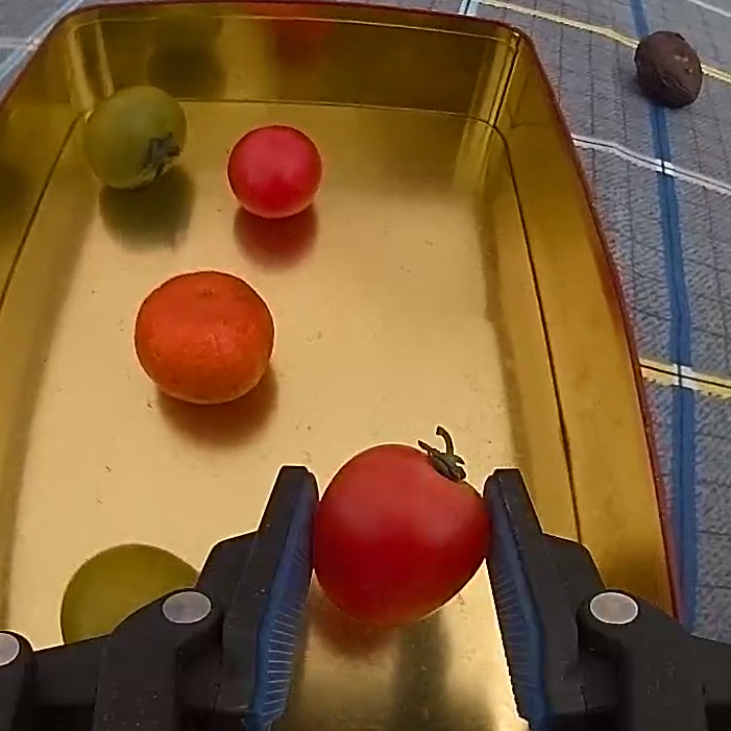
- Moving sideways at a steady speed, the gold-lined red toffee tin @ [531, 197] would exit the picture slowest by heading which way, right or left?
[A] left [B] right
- A
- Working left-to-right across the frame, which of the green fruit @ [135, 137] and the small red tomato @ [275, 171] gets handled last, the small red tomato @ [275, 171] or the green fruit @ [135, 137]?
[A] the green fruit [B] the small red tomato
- B
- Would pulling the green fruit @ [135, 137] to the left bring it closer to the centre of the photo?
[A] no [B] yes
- A
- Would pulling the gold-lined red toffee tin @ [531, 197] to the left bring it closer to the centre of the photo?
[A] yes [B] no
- A
